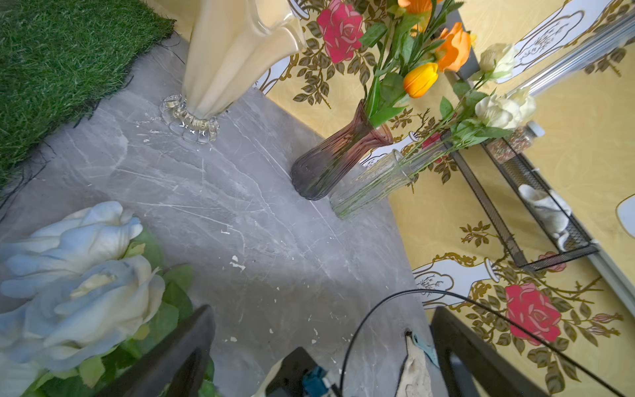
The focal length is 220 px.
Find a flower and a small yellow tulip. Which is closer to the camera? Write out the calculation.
Flower: pixel (532, 312), depth ≈ 55.3 cm
Small yellow tulip: pixel (422, 77), depth ≈ 29.5 cm
Compare the depths: 29.5 < 55.3
Closer: small yellow tulip
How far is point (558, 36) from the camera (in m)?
0.603
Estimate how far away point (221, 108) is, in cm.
34.6
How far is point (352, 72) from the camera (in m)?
0.616
